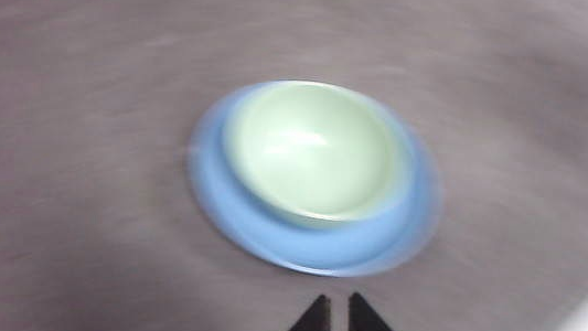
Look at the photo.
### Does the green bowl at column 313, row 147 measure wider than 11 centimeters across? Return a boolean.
True

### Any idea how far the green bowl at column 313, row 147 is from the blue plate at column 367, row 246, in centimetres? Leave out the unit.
10.9

